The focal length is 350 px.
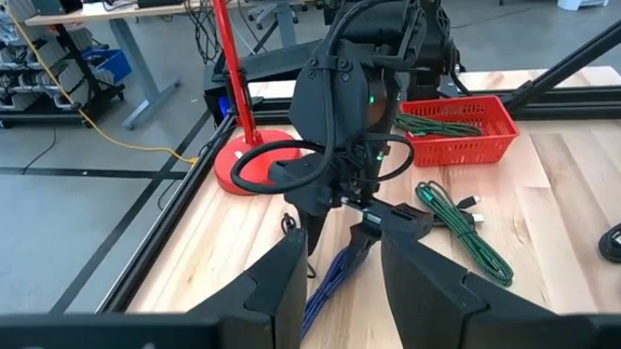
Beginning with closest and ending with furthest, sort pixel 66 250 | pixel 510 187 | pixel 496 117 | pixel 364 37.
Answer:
pixel 364 37, pixel 510 187, pixel 496 117, pixel 66 250

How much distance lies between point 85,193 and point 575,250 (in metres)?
2.346

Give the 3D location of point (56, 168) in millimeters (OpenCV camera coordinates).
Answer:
(-1692, -43, 2335)

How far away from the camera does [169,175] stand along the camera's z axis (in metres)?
2.095

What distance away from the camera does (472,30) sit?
3.078 metres

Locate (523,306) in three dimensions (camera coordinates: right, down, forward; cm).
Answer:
(3.7, 2.3, 6.0)

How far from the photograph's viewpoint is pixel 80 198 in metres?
2.051

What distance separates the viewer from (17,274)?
165.9 centimetres

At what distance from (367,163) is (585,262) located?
0.938 ft

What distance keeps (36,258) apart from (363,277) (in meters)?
1.961

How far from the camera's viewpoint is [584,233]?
0.406m

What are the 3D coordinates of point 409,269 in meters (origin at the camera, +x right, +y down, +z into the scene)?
(0.023, 0.022, 0.081)

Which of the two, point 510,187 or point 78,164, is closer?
point 510,187

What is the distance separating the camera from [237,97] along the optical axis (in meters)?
0.522

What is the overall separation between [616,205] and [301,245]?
515 mm

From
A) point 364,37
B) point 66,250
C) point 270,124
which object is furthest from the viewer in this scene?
point 66,250

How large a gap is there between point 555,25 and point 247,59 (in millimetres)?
2886

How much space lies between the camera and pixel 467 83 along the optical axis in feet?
2.297

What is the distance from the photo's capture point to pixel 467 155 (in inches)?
20.04

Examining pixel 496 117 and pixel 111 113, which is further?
pixel 111 113

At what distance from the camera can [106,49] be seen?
3.255 metres

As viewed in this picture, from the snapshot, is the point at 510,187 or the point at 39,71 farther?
the point at 39,71

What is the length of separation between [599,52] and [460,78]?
0.814 ft
